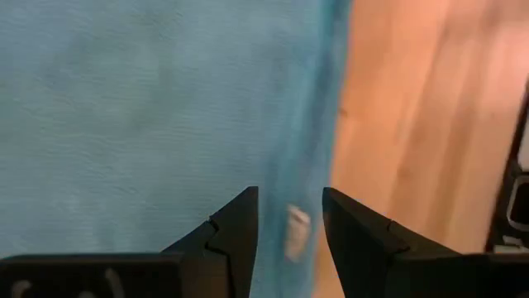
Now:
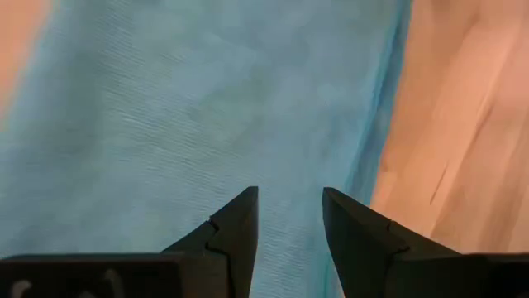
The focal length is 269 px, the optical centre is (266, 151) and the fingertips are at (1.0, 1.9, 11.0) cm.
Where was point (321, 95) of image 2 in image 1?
[252, 28]
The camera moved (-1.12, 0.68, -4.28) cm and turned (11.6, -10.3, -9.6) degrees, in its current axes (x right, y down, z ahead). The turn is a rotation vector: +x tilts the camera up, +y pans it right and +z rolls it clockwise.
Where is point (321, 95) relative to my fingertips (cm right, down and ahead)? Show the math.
In image 1: (252, 28)
Lens distortion: small
With the camera's turn undone = (252, 28) rotated by (-11.6, 10.3, 9.6) degrees = (315, 91)
Shift in x = 315 − 321 = -6 px, too small to triangulate
Estimated depth ≈ 17.2 cm
Right of the camera = (x − centre x) × depth ÷ focal length = (321 − 266) × 17.2 ÷ 269 = 3.5 cm
Down from the camera = (y − centre y) × depth ÷ focal length = (95 − 151) × 17.2 ÷ 269 = -3.6 cm
Offset = (right, down, depth) − fingertips = (3.5, -3.6, 17.2) − (1.0, 1.9, 11.0) = (2.5, -5.5, 6.2) cm
If I closed now, would that point be between the fingertips? no
